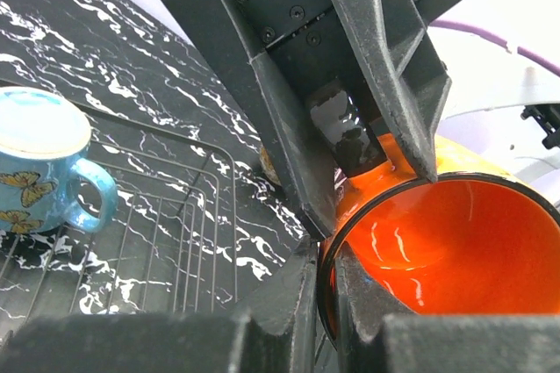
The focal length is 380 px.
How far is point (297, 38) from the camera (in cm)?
16.0
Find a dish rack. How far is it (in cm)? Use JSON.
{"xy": [154, 265], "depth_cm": 43.9}
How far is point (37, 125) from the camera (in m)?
0.310
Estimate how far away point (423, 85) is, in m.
0.157
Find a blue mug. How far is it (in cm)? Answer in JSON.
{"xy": [27, 127], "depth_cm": 30.5}
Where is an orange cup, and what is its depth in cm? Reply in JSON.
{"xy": [461, 241], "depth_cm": 17.0}
